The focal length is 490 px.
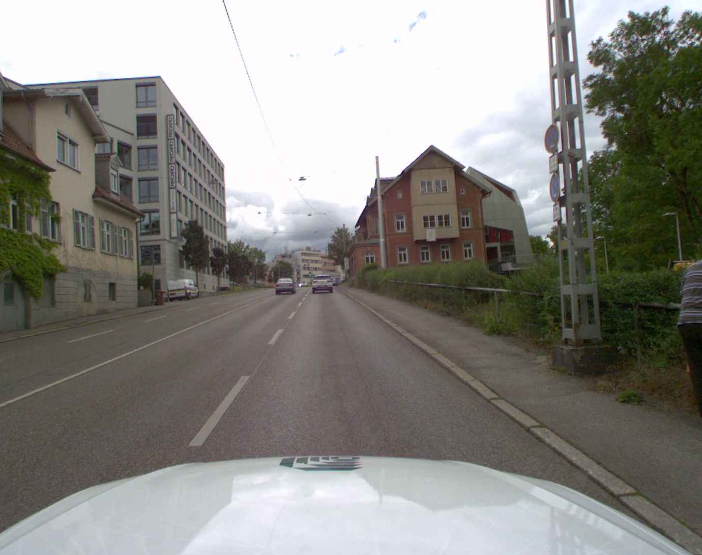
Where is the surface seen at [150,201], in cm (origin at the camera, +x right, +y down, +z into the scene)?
(-2105, -785, 4959)

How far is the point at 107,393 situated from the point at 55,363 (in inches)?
156

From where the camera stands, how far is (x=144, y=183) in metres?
51.1

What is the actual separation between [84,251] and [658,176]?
34759 millimetres

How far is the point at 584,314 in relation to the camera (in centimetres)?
655

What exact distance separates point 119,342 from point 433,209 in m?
41.2

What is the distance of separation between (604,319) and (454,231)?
1742 inches

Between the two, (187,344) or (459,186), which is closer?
(187,344)

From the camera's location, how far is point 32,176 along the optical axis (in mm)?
19306

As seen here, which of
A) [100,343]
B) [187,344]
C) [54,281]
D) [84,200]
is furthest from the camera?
[84,200]

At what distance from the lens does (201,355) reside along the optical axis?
31.4 feet

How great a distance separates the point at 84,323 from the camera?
66.1ft

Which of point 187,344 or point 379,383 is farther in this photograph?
point 187,344

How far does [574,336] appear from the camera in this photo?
22.1 ft

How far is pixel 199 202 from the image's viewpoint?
65.6 metres

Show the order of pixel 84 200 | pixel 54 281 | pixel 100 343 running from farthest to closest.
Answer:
pixel 84 200 → pixel 54 281 → pixel 100 343

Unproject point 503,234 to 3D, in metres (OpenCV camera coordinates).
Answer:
(18.25, -5.12, 60.82)

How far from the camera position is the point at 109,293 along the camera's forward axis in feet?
87.9

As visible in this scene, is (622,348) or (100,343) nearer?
(622,348)

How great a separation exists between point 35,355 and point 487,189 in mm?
46874

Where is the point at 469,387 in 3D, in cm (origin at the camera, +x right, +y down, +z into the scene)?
(153, 143, 657)

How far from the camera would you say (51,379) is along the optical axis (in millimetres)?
7611

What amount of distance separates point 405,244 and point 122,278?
98.4 feet
